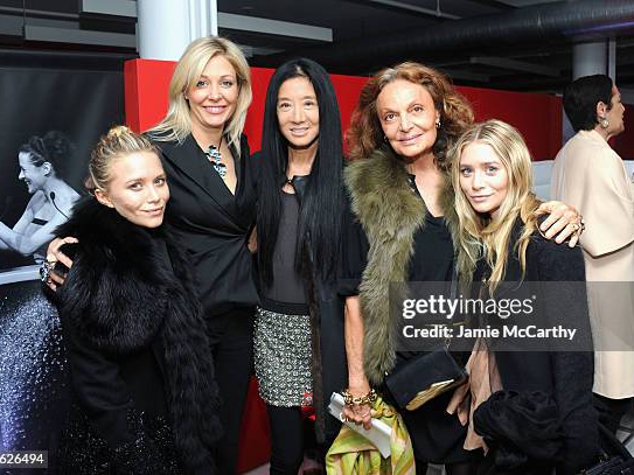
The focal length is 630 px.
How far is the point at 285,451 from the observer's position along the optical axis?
2230 millimetres

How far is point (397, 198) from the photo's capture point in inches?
75.1

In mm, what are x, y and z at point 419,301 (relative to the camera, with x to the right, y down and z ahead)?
(310, 194, 1909)

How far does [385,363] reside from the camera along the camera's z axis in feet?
6.31

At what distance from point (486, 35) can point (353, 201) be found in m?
4.98

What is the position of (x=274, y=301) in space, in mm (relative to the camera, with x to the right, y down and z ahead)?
(-143, 219, 2160)

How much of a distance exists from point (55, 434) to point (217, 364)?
1.79 feet

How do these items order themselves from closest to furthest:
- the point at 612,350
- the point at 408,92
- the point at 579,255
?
the point at 579,255
the point at 408,92
the point at 612,350

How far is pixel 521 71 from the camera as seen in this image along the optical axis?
1346 cm

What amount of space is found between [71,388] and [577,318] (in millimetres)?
1375

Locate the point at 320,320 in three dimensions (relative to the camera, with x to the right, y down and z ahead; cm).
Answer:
(1, 27, 207)

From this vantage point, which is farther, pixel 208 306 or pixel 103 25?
pixel 103 25

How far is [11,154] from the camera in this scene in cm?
249

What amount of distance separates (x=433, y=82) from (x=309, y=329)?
89 centimetres

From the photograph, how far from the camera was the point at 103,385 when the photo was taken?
1717mm

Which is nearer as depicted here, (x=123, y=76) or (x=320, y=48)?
(x=123, y=76)

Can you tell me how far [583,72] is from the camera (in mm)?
6806

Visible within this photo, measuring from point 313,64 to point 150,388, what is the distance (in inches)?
44.9

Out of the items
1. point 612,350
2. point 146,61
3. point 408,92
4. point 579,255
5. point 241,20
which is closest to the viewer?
point 579,255

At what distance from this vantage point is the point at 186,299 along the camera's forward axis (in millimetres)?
1886

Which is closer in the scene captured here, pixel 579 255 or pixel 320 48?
pixel 579 255

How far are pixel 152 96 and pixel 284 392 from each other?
4.15 ft

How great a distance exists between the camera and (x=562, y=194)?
3101 millimetres
